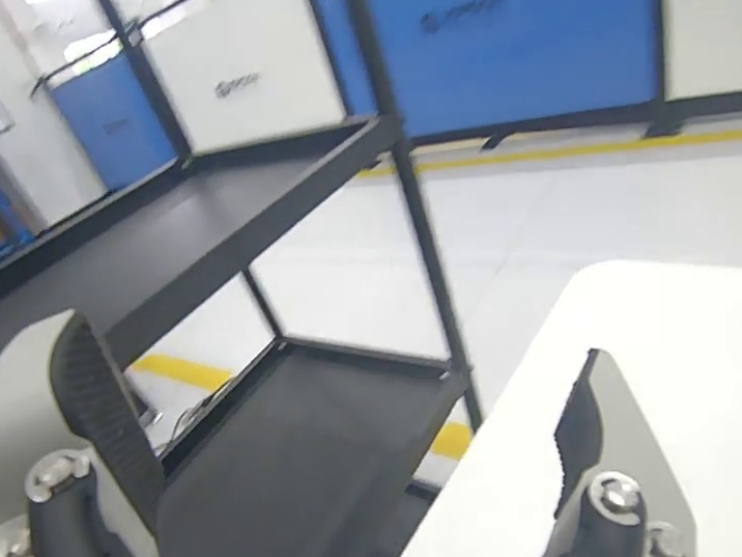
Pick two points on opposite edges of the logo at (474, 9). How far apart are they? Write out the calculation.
Actual span: about 38.5 cm
Endpoints: (420, 26), (508, 0)
Apparent span = sqrt((508 - 420)^2 + (26 - 0)^2) = 92 px
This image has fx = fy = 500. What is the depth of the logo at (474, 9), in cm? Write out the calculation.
Depth = focal length * actual span / apparent span = 500 * 38.5 / 92 = 209.2 cm
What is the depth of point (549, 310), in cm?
132.5
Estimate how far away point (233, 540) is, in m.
0.591
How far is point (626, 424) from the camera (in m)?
0.099
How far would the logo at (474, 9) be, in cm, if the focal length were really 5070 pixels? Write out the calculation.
Depth = focal length * actual span / apparent span = 5070 * 38.5 / 92 = 2121.7 cm
